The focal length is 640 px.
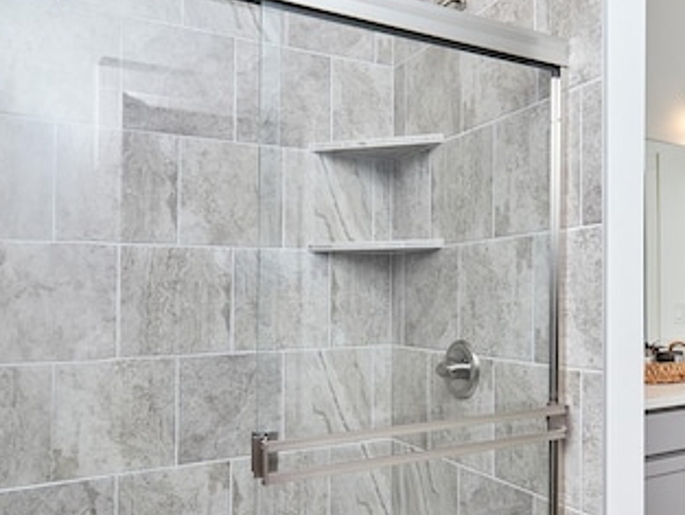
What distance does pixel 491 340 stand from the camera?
57.4 inches

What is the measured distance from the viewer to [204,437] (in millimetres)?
1699

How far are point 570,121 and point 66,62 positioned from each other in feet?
3.71

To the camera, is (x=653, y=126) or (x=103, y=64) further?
(x=653, y=126)

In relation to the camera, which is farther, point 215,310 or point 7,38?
point 215,310

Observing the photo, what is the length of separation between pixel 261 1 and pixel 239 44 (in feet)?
0.37

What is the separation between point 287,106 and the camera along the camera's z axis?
130 cm

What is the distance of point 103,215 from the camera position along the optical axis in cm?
155

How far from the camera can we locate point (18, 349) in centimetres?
143

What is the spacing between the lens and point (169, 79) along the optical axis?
1584 millimetres

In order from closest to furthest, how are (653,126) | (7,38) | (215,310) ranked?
(7,38), (215,310), (653,126)

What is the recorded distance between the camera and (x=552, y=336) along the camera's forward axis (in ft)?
4.91

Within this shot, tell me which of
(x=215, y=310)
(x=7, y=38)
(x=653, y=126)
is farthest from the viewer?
(x=653, y=126)

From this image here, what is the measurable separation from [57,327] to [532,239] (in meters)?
1.10

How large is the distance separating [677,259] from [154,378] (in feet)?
8.10

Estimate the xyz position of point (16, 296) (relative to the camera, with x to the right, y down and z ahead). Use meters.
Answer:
(-0.69, 0.09, 1.43)

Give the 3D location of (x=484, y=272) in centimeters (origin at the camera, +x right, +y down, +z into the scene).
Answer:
(33, 4, 145)

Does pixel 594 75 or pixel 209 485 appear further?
pixel 209 485

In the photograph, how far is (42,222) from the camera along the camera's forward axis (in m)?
1.45

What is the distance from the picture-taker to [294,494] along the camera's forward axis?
129 centimetres

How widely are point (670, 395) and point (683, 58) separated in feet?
5.94

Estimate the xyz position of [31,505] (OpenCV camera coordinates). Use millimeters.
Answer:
(-692, 559, 1485)

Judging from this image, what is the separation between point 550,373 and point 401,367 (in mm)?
390
